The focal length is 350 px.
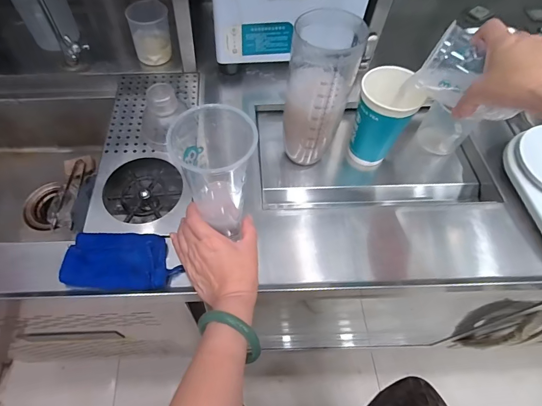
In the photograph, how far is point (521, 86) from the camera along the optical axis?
1.100 ft

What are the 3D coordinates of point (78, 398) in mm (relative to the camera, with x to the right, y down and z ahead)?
(-557, 563, 976)

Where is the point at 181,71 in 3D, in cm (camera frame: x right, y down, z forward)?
(-17.0, -24.8, 63.2)

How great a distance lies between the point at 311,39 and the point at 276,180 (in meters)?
0.26

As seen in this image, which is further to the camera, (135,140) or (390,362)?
(390,362)

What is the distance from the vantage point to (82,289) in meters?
0.40

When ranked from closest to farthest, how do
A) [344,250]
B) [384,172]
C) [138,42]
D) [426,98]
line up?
[426,98], [138,42], [384,172], [344,250]

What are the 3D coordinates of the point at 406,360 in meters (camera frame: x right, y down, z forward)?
(0.396, 0.466, 1.095)

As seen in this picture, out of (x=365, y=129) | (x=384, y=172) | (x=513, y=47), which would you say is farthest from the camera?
(x=384, y=172)

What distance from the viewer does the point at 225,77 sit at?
64.0 cm

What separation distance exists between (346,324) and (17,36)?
1223 millimetres

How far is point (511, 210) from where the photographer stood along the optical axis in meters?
0.53

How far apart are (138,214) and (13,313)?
2.586 feet

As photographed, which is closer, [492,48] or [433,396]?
[492,48]

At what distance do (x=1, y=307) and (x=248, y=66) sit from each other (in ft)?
3.12

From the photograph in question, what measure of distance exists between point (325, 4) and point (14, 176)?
2.316 feet

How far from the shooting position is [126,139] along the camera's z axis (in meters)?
0.54

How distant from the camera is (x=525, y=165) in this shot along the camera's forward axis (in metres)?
0.51

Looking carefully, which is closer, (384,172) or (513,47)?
(513,47)

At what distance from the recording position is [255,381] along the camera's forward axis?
1.02 meters

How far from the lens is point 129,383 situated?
1043 mm

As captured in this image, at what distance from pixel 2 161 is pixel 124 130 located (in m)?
0.37

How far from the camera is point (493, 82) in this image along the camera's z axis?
361mm
